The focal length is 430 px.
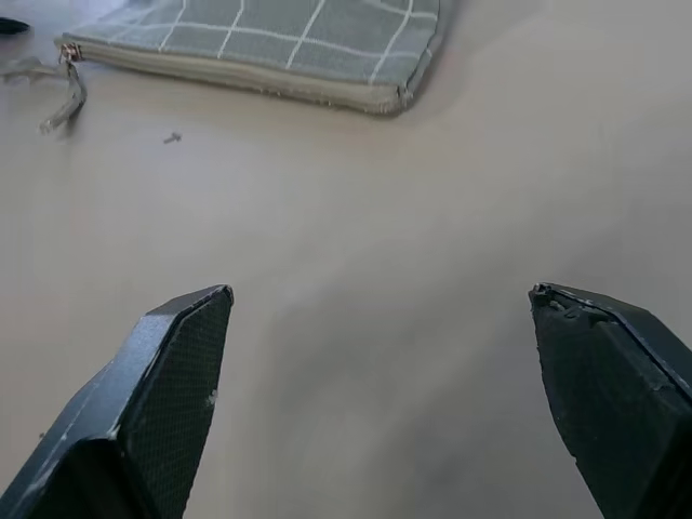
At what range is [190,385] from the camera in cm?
7.6

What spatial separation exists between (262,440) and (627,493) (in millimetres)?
73

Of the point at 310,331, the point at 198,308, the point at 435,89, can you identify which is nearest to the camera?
the point at 198,308

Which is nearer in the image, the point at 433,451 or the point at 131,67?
the point at 433,451

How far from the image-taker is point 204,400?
82 mm

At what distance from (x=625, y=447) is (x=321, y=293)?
80 millimetres

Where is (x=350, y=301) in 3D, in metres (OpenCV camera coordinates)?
(0.003, 0.012, 0.123)

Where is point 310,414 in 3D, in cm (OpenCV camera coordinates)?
(-0.7, 3.9, 10.5)

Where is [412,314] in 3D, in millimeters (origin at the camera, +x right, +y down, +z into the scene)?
(20, 15, 117)

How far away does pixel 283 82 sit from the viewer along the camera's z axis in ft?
0.591

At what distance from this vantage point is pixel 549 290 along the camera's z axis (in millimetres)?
91

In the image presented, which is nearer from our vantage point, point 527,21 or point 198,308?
point 198,308

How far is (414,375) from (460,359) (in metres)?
0.012

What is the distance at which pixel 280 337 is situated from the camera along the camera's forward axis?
11.8 cm

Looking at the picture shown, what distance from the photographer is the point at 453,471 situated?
90mm

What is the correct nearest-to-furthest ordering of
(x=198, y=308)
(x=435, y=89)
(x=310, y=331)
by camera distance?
(x=198, y=308) → (x=310, y=331) → (x=435, y=89)

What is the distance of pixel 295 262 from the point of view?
13.4 cm

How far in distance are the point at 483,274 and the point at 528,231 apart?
0.063 feet

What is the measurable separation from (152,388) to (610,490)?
7.4cm

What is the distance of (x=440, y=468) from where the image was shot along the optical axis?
0.092 metres

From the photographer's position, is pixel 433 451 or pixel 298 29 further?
pixel 298 29

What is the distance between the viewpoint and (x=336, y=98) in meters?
0.172

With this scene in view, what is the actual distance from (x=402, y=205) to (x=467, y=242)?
25mm
